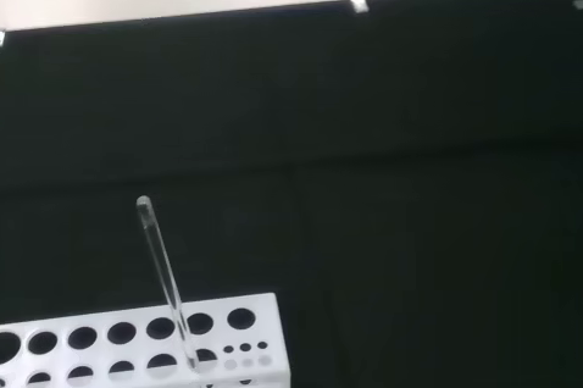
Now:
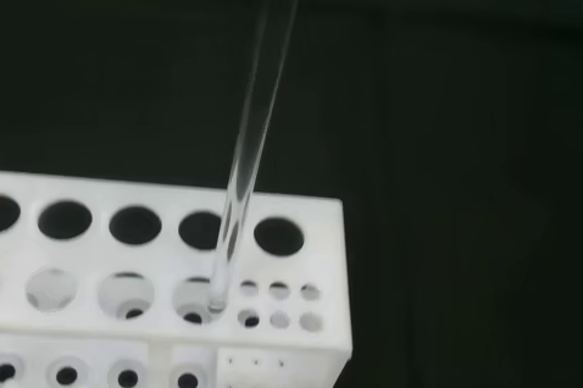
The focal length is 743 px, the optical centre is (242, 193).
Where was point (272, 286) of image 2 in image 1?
[241, 345]
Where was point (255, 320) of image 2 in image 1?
[234, 365]
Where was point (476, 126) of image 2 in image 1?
[369, 225]
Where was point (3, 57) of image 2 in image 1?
[59, 245]
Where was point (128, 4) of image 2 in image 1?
[132, 192]
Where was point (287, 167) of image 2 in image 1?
[251, 277]
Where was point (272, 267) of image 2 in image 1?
[239, 336]
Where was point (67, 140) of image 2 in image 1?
[110, 289]
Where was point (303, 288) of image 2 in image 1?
[258, 343]
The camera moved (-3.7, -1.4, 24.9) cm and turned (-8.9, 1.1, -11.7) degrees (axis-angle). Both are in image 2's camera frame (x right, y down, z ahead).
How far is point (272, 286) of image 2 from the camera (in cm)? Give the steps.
Same point in image 1: (241, 345)
Lens distortion: small
Corrected for the turn = (241, 345) rotated by (8.9, -1.1, 11.7) degrees = (208, 224)
Disparity in x = 208 - 272 = -64 px
Pixels from centre = 208 - 242 = -34 px
Depth = (focal length * move right - pixels from centre * move ahead) / disparity = (743 * (-3.7) - (-34) * 24.9) / (-64) = (-2749.1 - (-846.6)) / (-64) = -1902.5 / (-64) = 29.7 cm
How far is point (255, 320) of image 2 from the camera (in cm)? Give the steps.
Same point in image 1: (234, 365)
Lens distortion: small
Corrected for the turn = (234, 365) rotated by (8.9, -1.1, 11.7) degrees = (198, 241)
Disparity in y = 241 - 320 = -79 px
Pixels from centre = 241 - 193 = 48 px
Depth = (focal length * move down - pixels from centre * move ahead) / disparity = (743 * (-1.4) - 48 * 24.9) / (-79) = (-1040.2 - 1195.2) / (-79) = -2235.4 / (-79) = 28.3 cm
